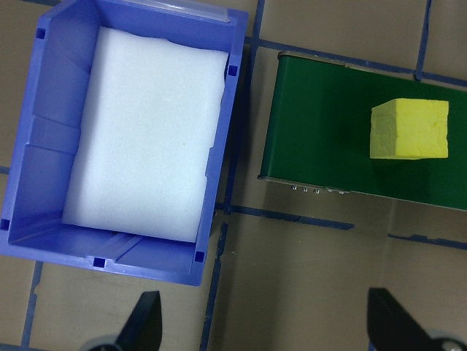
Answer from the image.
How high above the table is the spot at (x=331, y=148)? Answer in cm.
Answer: ~7.3 cm.
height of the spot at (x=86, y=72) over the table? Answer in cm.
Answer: ~4.3 cm.
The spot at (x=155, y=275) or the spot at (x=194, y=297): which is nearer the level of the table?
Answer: The spot at (x=194, y=297).
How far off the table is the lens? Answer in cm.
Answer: ~47.6 cm.
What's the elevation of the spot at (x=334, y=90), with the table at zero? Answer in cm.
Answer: ~7.2 cm.
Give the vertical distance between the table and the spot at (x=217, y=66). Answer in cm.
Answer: ~3.3 cm.
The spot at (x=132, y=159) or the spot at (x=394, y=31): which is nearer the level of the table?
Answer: The spot at (x=394, y=31).
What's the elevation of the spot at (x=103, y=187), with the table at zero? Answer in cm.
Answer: ~3.5 cm.
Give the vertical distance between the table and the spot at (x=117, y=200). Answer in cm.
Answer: ~3.4 cm.
